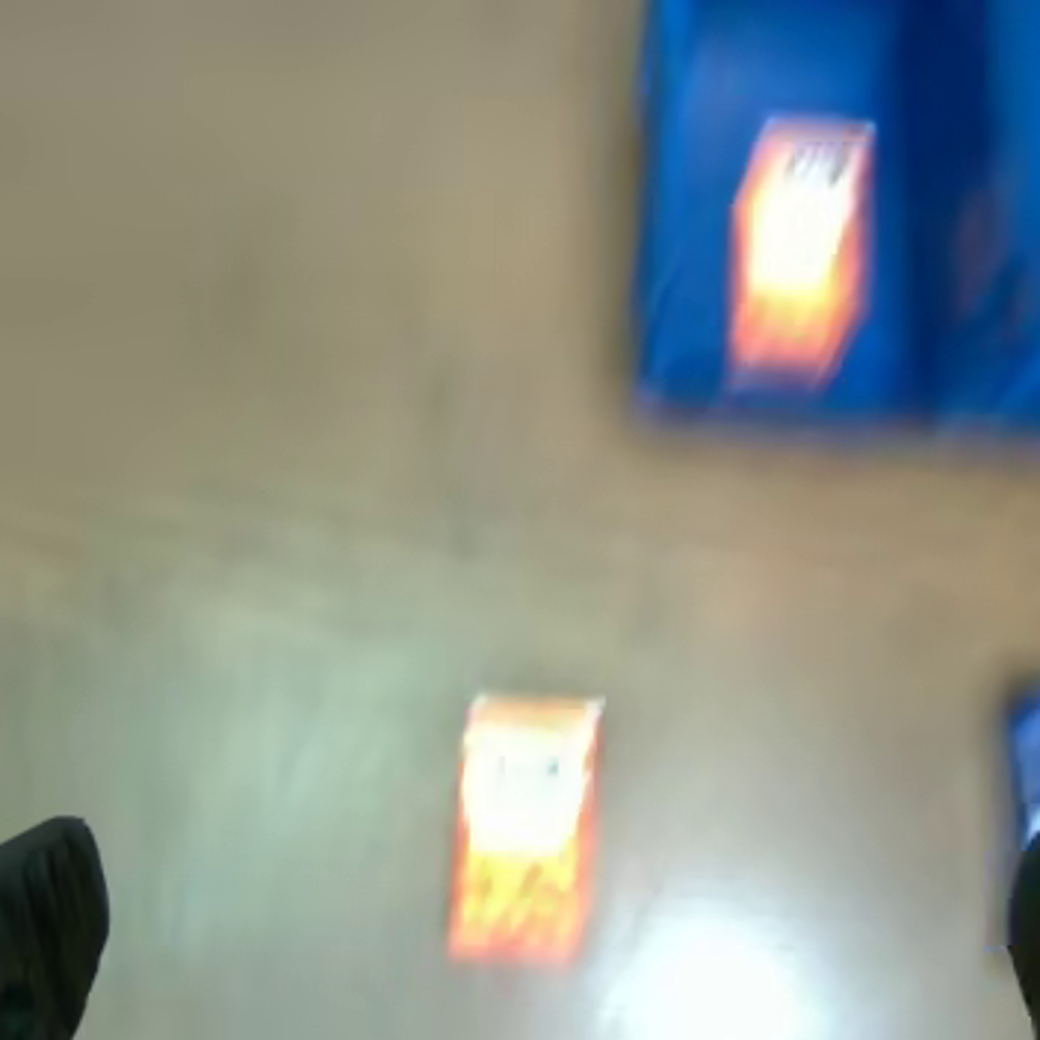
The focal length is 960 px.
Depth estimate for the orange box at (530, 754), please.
approximately 27 cm
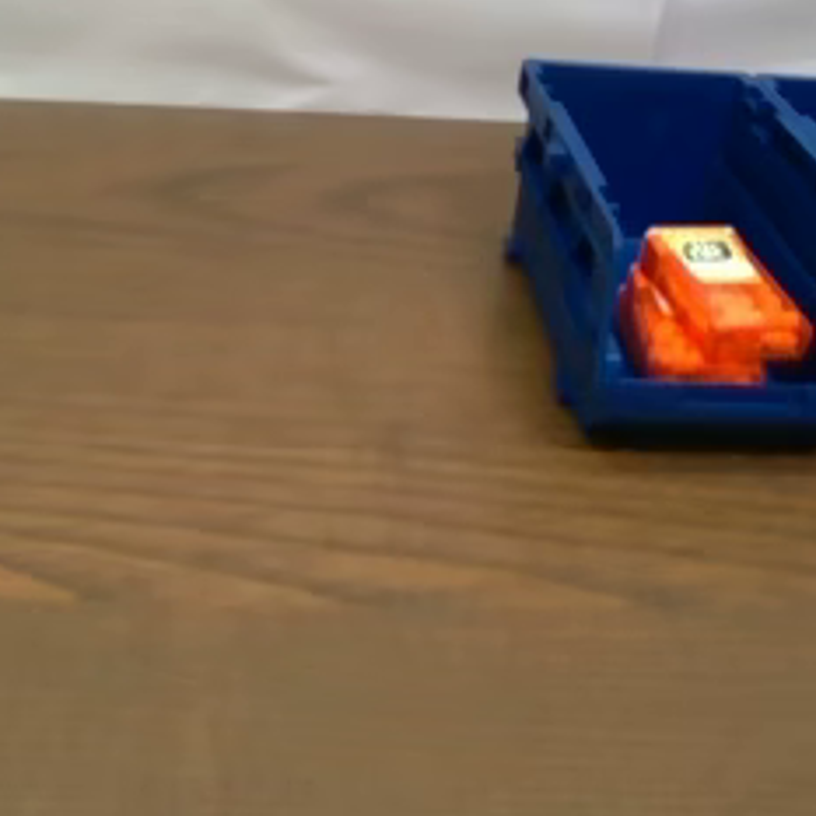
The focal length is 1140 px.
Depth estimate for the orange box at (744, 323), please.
approximately 38 cm
